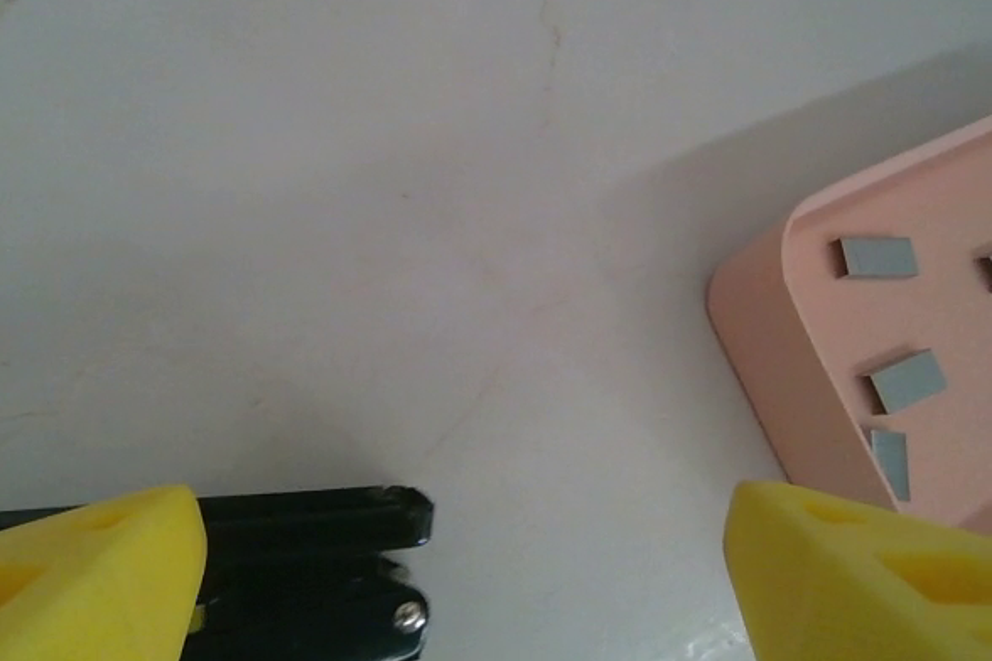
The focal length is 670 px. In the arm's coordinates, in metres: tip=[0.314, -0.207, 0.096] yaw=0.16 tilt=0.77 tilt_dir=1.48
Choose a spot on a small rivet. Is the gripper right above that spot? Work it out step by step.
Small rivet: pixel (409, 618)
Spot straight below the gripper: (409, 502)
Offset right in the image ~ 0.000 m
Offset up in the image ~ -0.022 m
Image right, in the arm's axes = (cos(yaw), sin(yaw)) = (cos(0.16), sin(0.16)) = (0.987, 0.159)
Image up, in the arm's axes = (-sin(yaw), cos(yaw)) = (-0.159, 0.987)
Move = offset right * image right + offset up * image up = 0.000 * (0.987, 0.159) + (-0.022) * (-0.159, 0.987) = (0.003, -0.022) m
Target = tip + move = (0.314, -0.207) + (0.003, -0.022) = (0.317, -0.229) m
Length of the move = sqrt(0.003**2 + (-0.022)**2) = 0.022 m
Lined up (within 0.02 m)? 0.022 >= 0.02, so no
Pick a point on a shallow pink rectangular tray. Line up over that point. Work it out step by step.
Shallow pink rectangular tray: pixel (756, 324)
Spot straight below the gripper: (409, 502)
Offset right in the image ~ 0.094 m
Offset up in the image ~ 0.043 m
Image right, in the arm's axes = (cos(yaw), sin(yaw)) = (cos(0.16), sin(0.16)) = (0.987, 0.159)
Image up, in the arm's axes = (-sin(yaw), cos(yaw)) = (-0.159, 0.987)
Move = offset right * image right + offset up * image up = 0.094 * (0.987, 0.159) + 0.043 * (-0.159, 0.987) = (0.086, 0.057) m
Target = tip + move = (0.314, -0.207) + (0.086, 0.057) = (0.400, -0.150) m
Length of the move = sqrt(0.086**2 + 0.057**2) = 0.103 m
Lined up to begin with (within 0.02 m)? 0.103 >= 0.02, so no
